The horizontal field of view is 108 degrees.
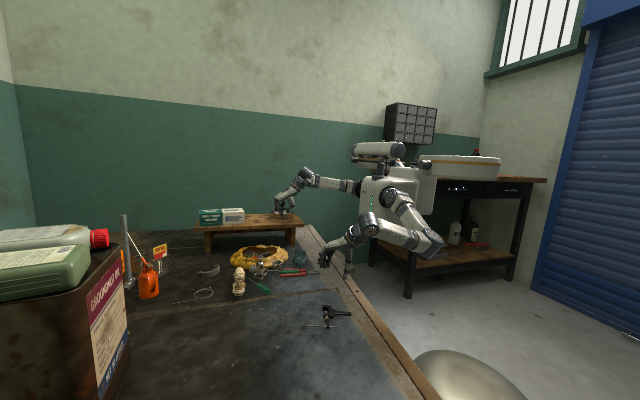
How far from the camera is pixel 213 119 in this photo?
158.4cm

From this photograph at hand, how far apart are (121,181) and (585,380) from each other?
8.907 ft

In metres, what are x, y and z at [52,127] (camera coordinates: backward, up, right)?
(-1.334, 0.415, -1.531)

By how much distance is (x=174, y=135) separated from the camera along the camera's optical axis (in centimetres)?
153.0

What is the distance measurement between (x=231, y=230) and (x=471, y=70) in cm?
253.2

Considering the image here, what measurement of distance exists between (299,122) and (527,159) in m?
1.95

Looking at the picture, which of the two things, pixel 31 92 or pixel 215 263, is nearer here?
pixel 215 263

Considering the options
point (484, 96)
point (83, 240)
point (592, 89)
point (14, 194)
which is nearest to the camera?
point (83, 240)

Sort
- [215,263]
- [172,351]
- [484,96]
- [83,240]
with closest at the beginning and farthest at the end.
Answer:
[83,240]
[172,351]
[215,263]
[484,96]

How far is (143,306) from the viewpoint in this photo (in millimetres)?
825

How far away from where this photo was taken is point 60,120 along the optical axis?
4.393 feet

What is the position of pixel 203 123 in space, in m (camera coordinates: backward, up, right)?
(-1.570, 0.516, -0.785)

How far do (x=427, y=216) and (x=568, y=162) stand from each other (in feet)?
3.50

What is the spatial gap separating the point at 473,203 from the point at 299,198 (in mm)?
1866

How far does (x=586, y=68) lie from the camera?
158.4cm

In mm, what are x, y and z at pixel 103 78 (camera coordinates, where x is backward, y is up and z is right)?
(-1366, 713, -1270)

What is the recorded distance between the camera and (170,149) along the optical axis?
153.7cm

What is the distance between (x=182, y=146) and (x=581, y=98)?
274.5 centimetres

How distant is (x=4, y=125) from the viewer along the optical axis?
1.20 metres

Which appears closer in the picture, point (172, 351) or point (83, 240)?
point (83, 240)

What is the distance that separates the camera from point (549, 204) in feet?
5.83

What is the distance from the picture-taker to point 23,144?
4.290 feet

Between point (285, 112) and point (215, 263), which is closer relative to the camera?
point (215, 263)
